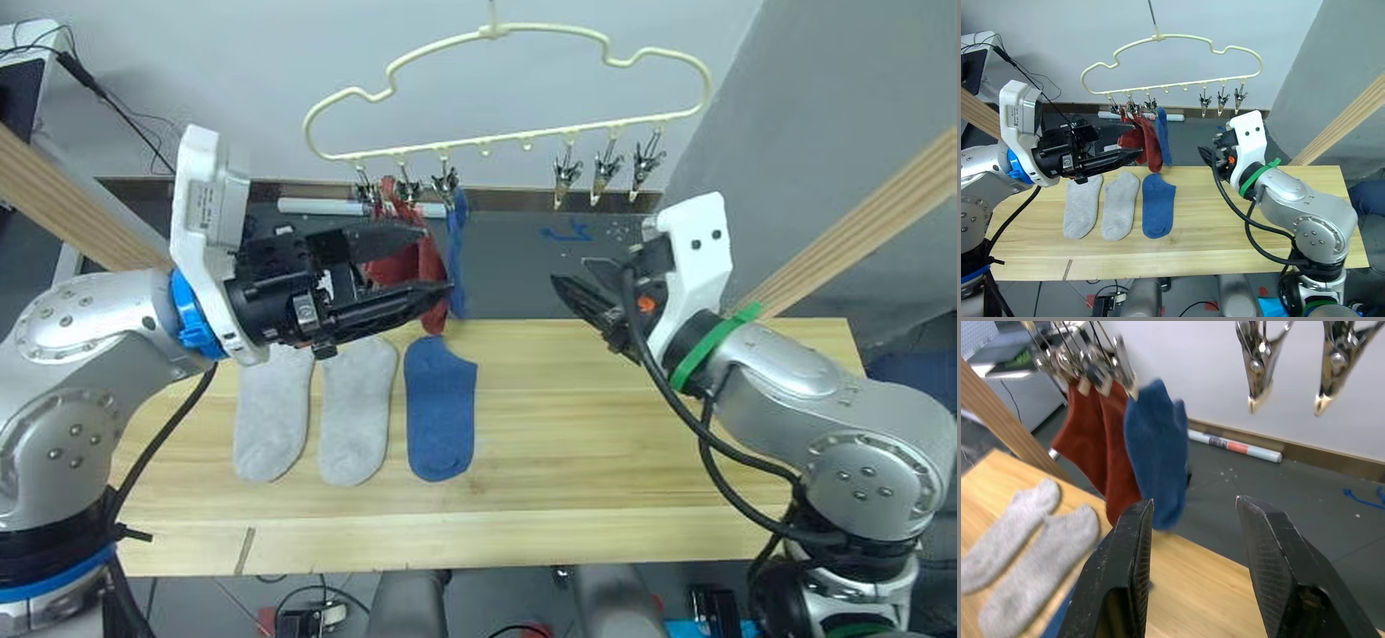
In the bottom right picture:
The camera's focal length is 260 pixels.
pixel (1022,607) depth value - 0.30 metres
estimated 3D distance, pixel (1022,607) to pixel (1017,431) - 0.31 metres
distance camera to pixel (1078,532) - 0.35 metres
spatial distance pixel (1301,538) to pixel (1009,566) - 0.40 metres
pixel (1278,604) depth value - 0.07 metres
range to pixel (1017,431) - 0.47 metres
